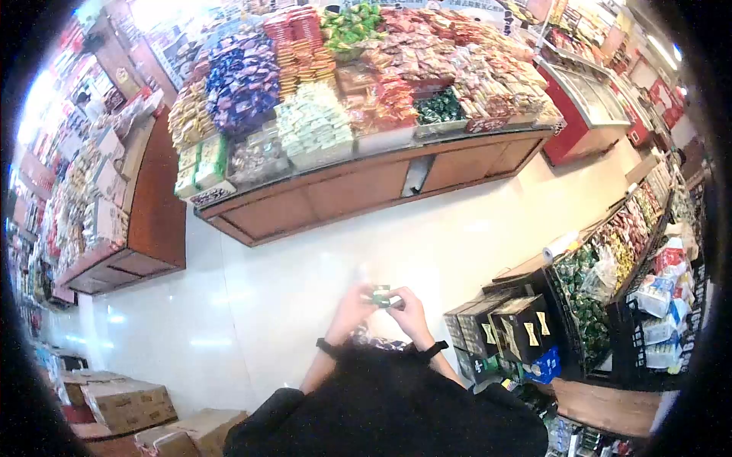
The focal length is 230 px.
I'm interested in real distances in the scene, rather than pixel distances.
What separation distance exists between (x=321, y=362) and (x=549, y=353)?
1.032 meters

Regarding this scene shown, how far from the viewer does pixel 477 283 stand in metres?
2.050

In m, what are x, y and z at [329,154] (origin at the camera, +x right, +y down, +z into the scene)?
(-0.154, -0.312, 1.022)

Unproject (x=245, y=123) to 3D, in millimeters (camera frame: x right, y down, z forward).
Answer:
(-568, -478, 944)

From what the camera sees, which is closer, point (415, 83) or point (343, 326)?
point (343, 326)

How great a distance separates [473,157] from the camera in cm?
142.9

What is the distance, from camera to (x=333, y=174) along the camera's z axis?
1.243m

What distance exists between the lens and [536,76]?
969 mm

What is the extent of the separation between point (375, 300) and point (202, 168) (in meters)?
0.955

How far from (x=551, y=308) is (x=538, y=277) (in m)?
0.171

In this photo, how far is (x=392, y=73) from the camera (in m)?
0.927

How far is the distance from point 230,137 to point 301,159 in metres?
0.422

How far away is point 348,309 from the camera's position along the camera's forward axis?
0.491 meters

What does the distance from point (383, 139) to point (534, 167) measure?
1.888 m

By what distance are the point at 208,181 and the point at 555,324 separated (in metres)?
1.703

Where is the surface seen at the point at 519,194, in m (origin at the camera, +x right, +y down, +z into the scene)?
(1.561, -0.293, 1.959)

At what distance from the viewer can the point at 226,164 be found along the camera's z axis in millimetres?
930

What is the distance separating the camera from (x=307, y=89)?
84.2 centimetres

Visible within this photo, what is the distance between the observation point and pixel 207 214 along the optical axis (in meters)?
1.122
